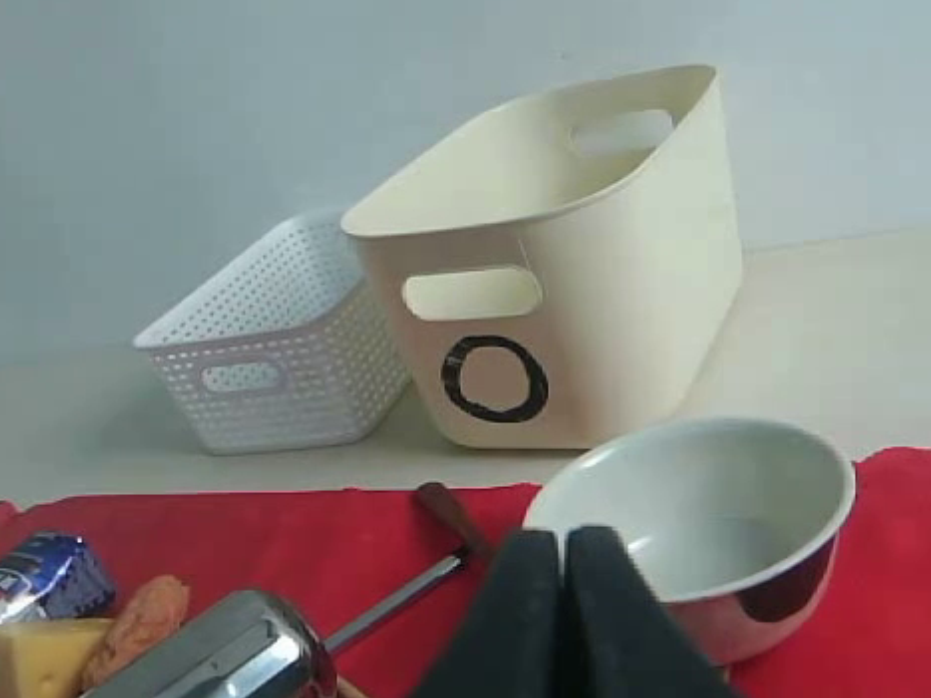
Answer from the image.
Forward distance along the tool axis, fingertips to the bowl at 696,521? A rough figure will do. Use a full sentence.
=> In the gripper's forward direction, the gap from the tips to the bowl at 696,521 measures 26 centimetres.
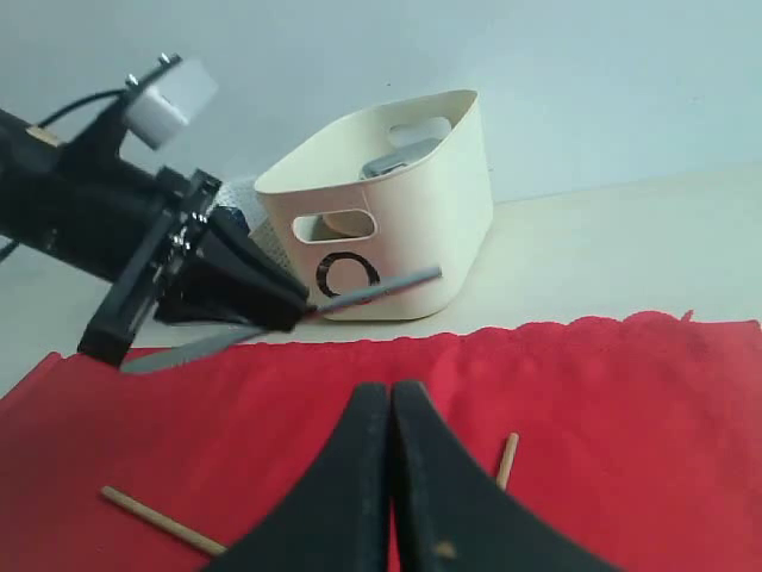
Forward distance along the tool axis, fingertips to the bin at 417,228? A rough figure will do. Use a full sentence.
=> In the gripper's forward direction, the gap from the tips to the bin at 417,228 measures 37 centimetres.
